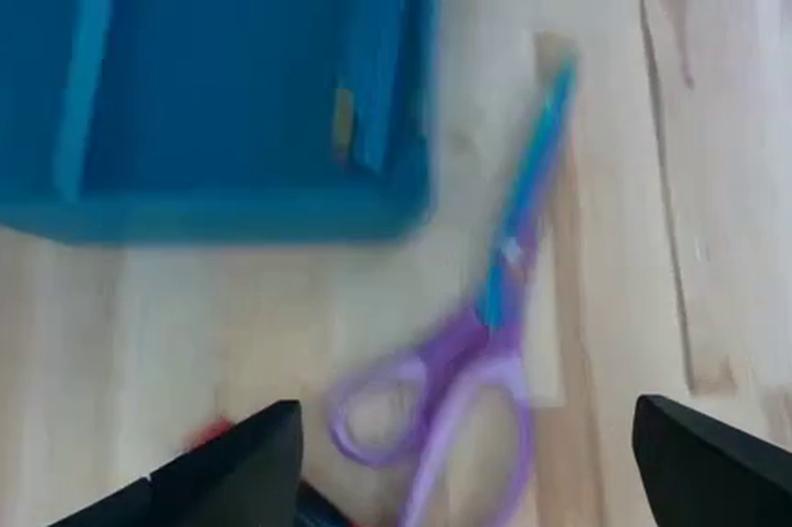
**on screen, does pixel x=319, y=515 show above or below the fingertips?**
Below

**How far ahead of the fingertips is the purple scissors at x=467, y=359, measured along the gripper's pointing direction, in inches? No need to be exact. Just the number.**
4

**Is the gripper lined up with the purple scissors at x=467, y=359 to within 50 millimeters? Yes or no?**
Yes

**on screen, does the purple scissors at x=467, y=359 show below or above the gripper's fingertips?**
Above

